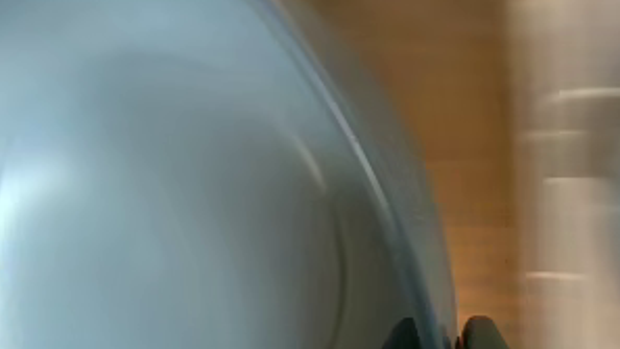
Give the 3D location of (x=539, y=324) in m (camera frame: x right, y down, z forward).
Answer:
(0.120, 0.079, 0.346)

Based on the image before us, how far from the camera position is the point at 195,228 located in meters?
0.156

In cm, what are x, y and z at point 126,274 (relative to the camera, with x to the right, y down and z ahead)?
(-3.9, 2.1, 16.0)

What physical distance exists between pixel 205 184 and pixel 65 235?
3.3 cm

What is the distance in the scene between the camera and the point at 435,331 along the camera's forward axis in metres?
0.090

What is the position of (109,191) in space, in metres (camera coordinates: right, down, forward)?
(-0.043, 0.003, 0.159)

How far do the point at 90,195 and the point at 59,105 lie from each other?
21mm

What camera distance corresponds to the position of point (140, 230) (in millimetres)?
158

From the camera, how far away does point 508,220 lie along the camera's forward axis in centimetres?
36.5

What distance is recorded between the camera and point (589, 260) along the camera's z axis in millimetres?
346

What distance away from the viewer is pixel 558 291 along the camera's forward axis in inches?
13.65

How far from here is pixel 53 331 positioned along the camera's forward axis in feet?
0.536

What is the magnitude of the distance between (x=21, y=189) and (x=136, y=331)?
0.132ft

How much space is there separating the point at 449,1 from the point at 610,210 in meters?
0.161

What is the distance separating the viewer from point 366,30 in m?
0.418

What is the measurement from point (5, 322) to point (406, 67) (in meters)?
0.286

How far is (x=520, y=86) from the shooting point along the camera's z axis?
38.3cm
